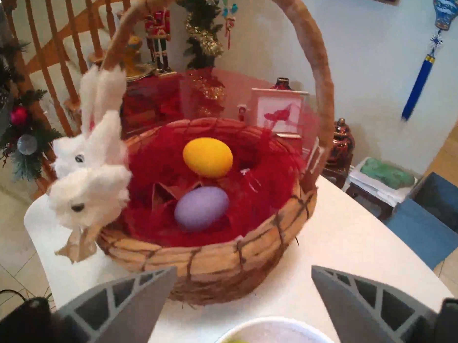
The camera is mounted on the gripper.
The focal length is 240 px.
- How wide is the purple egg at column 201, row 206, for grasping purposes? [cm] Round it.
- ~4 centimetres
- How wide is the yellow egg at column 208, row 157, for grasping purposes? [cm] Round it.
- ~5 centimetres
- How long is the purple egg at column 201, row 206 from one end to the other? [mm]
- ~52 millimetres
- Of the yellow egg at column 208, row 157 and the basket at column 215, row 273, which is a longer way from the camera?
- The yellow egg
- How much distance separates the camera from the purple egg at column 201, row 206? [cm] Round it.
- ~21 centimetres
